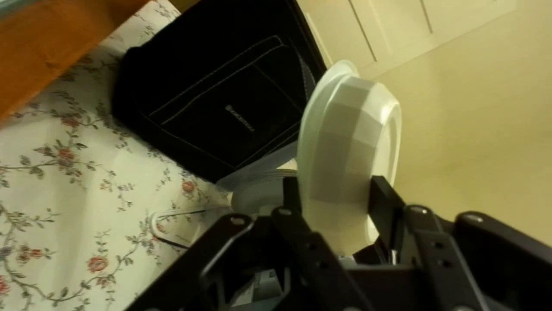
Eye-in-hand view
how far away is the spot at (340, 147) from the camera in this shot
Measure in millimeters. ~165 millimeters
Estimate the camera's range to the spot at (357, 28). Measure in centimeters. ~176.5 centimeters
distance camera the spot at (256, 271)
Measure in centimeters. ~11.9 centimeters
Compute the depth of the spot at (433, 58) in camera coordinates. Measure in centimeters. ~190.0 centimeters
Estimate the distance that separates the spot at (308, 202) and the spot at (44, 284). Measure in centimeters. ~33.5 centimeters
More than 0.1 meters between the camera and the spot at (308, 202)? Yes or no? yes
